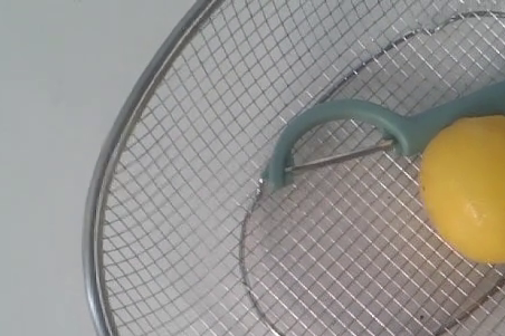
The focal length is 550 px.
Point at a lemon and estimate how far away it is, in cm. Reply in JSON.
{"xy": [491, 186], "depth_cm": 22.2}
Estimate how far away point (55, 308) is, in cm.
26.2
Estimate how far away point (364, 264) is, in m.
0.266
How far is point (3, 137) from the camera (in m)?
0.279
